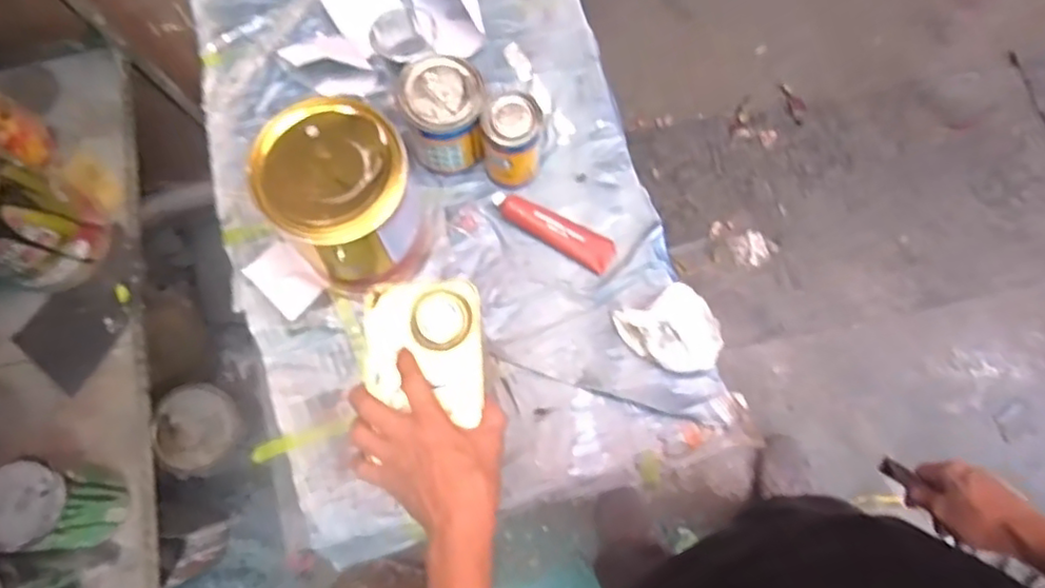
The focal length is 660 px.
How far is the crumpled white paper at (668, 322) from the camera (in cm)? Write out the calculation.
Edge pixels: (626, 345), (709, 306)
Actual span ≈ 11.4 cm
Span in the image = √((709 - 626)² + (345 - 306)²) = 92 px
Distance = focal length × actual span / span in the image = 660 × 11.4 / 92 = 81.8 cm
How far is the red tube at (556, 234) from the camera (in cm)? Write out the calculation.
Edge pixels: (498, 194), (612, 263)
Actual span ≈ 17.6 cm
Span in the image = √((612 - 498)² + (263 - 194)²) = 133 px
Distance = focal length × actual span / span in the image = 660 × 17.6 / 133 = 87.3 cm
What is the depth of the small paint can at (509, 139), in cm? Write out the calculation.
Edge pixels: (508, 91), (517, 187)
Actual span ≈ 12.3 cm
Span in the image = √((517 - 508)² + (187 - 91)²) = 96 px
Distance = focal length × actual span / span in the image = 660 × 12.3 / 96 = 84.6 cm
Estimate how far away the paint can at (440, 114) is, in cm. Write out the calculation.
Edge pixels: (440, 54), (440, 174)
Actual span ≈ 15.4 cm
Span in the image = 174 - 54 = 120 px
Distance = focal length × actual span / span in the image = 660 × 15.4 / 120 = 84.7 cm
